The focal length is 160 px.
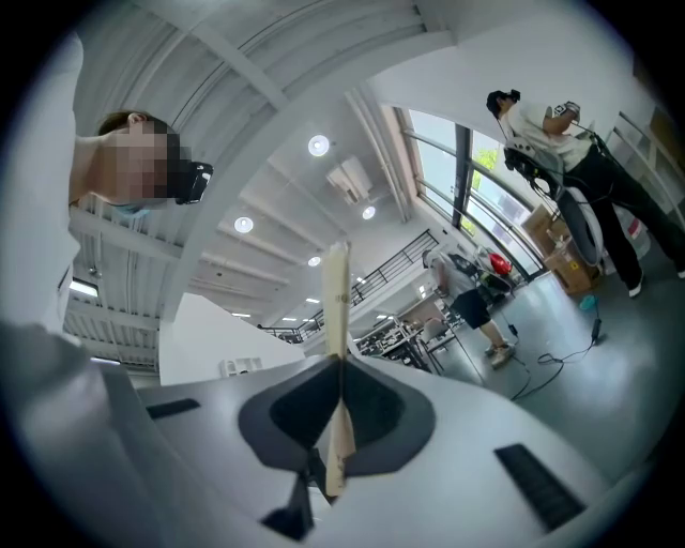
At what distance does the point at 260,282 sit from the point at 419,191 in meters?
8.47

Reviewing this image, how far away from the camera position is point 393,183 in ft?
16.58

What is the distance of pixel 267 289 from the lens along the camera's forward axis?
859.3 cm

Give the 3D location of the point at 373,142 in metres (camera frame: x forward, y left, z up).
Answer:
(3.691, -0.755, 3.708)

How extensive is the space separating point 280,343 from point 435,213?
6.96m

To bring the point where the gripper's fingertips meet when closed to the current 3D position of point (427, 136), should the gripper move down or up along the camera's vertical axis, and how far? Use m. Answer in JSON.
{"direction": "up", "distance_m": 3.307}

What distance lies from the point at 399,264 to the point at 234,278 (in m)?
7.76

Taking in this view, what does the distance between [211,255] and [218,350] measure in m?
4.57

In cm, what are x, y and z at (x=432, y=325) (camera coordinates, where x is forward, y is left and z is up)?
(235.4, -140.2, -79.8)

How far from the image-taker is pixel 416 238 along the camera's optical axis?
653.2 centimetres

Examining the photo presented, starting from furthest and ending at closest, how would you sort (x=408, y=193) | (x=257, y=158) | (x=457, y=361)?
(x=408, y=193), (x=457, y=361), (x=257, y=158)

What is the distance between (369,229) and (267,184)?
16.358ft

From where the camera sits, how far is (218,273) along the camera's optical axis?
6313 mm

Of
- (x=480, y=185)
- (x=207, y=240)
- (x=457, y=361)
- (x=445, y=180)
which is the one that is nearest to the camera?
(x=207, y=240)

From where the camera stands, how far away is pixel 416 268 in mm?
6010

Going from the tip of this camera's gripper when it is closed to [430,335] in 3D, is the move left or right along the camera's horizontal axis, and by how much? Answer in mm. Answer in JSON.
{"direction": "right", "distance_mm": 1351}

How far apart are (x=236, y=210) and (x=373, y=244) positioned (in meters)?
5.97

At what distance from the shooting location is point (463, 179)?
2.77 m

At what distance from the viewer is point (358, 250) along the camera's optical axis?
314.19 inches

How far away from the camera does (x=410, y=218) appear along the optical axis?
6960mm

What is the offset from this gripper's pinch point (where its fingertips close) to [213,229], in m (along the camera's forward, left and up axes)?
(1.274, 1.381, 0.546)

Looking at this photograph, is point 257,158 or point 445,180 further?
point 445,180

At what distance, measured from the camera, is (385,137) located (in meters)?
3.67

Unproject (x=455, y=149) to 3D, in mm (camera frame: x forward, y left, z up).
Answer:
(2419, -2255, 2619)

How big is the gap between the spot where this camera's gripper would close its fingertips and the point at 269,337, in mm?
5465

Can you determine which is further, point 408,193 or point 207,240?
point 408,193

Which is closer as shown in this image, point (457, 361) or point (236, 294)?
point (457, 361)
